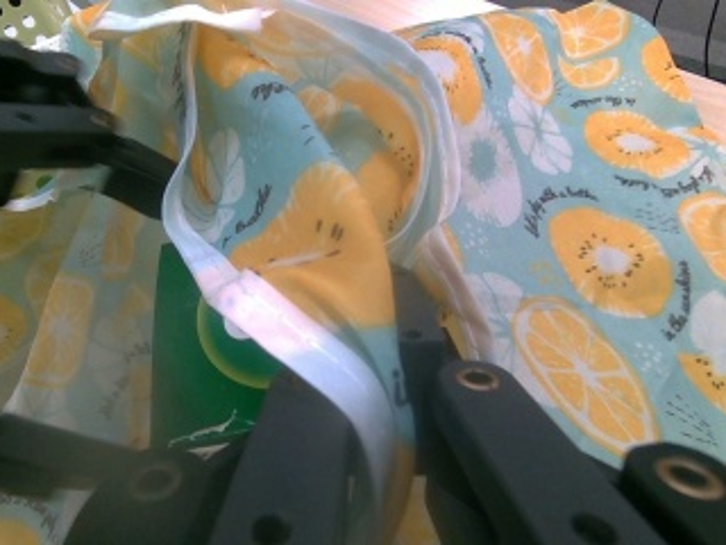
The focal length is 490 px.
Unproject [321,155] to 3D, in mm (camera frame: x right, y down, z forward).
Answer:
(-9, -25, 105)

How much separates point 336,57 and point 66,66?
8.8 centimetres

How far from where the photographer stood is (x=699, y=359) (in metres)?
0.214

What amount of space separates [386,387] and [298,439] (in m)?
0.021

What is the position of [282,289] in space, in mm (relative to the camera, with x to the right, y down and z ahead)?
(-14, 3, 84)

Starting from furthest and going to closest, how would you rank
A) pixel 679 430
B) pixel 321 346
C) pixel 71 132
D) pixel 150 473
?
pixel 679 430 → pixel 71 132 → pixel 321 346 → pixel 150 473

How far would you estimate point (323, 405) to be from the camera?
0.068 m

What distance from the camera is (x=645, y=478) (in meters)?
0.057

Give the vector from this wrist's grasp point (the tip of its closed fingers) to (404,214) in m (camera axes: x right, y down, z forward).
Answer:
(0.014, -0.024, 0.038)

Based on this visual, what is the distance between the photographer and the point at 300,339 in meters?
0.077

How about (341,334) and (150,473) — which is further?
(341,334)

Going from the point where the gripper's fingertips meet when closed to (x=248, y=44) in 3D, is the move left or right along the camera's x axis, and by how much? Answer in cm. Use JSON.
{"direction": "left", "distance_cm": 3.4}

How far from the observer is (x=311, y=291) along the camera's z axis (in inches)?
3.36

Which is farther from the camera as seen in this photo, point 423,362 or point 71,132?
point 71,132

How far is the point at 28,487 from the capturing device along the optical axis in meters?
0.084

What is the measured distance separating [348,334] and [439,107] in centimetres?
9.3

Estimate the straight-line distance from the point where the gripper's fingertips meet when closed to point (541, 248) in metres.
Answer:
0.128

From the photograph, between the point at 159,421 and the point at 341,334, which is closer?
the point at 341,334

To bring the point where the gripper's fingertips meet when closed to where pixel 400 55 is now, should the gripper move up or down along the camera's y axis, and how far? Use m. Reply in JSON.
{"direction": "up", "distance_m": 0.072}

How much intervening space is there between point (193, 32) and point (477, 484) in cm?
14.2

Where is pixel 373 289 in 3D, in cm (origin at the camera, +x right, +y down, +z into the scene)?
(0.2, 0.3, 8.8)

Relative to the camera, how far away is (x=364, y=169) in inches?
6.04

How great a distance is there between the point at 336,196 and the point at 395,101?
0.230 feet

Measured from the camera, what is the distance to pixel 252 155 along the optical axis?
120mm

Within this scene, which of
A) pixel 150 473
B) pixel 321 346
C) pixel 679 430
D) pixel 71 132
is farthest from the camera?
pixel 679 430

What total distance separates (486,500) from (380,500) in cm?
2.1

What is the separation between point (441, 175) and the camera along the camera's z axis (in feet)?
0.485
